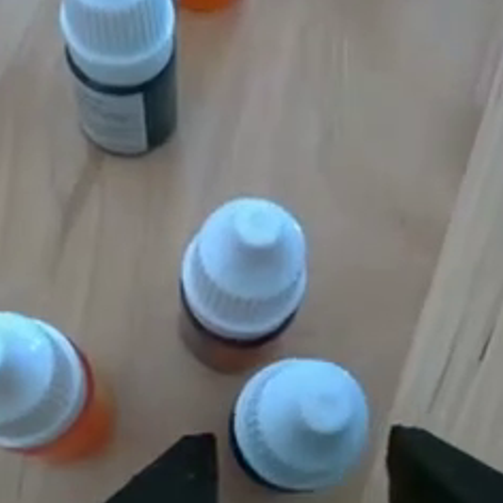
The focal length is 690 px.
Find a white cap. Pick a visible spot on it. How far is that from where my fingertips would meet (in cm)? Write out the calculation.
Where the fingertips would meet: pixel (297, 448), depth ≈ 11.0 cm
White cap: pixel (297, 425), depth ≈ 8.6 cm
Ahead = object depth − fingertip depth = 8.6 − 11.0 = -2.4 cm
Right of the fingertips ≈ -0.2 cm
Down from the fingertips ≈ -0.7 cm
Distance = √(ahead² + right² + down²) = √((-2.4)² + (-0.2)² + (-0.7)²) = 2.5 cm
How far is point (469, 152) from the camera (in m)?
0.14
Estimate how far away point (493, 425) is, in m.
0.13
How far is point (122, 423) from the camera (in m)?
0.13
